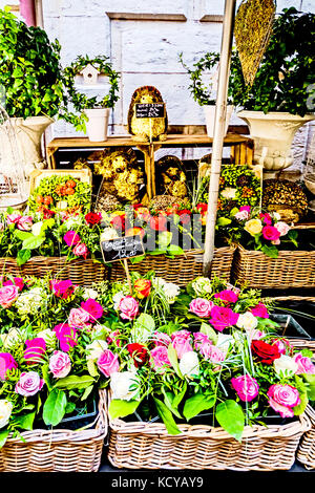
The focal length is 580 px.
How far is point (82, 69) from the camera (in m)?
2.248
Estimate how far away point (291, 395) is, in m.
1.232
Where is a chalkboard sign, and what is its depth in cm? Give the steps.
Position in the image: (122, 249)
Endpoints: (102, 252), (142, 244)
Size in pixels = sqrt((142 - 102)^2 + (252 - 244)^2) = 41 px
Real size ≈ 10.2 cm
Depth = focal length * real size / size in pixels = 580 * 10.2 / 41 = 144.3 cm
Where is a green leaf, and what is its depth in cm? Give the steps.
Position in the image: (231, 418)
Endpoints: (224, 402), (239, 441)
Size in pixels = sqrt((239 - 224)^2 + (441 - 402)^2) = 42 px
Real size ≈ 8.9 cm
Depth = focal length * real size / size in pixels = 580 * 8.9 / 42 = 122.9 cm
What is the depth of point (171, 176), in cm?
246.0
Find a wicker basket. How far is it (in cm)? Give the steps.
Position in the image: (205, 446)
Endpoints: (108, 448), (297, 444)
Size in pixels = sqrt((297 - 108)^2 + (448 - 444)^2) = 189 px
Real size ≈ 40.6 cm
Depth = focal length * real size / size in pixels = 580 * 40.6 / 189 = 124.6 cm
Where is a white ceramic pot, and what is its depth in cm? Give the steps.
Position in the image: (30, 141)
Endpoints: (28, 176), (29, 116)
Size in pixels = sqrt((29 - 28)^2 + (176 - 116)^2) = 60 px
Real size ≈ 23.8 cm
Depth = focal length * real size / size in pixels = 580 * 23.8 / 60 = 230.1 cm
